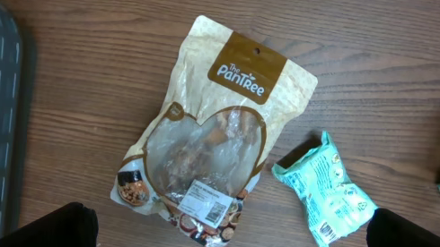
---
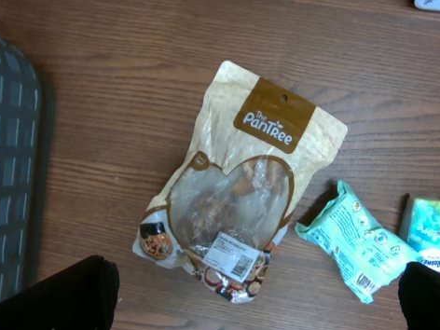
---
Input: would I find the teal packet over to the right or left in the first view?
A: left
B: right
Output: B
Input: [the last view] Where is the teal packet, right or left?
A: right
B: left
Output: A
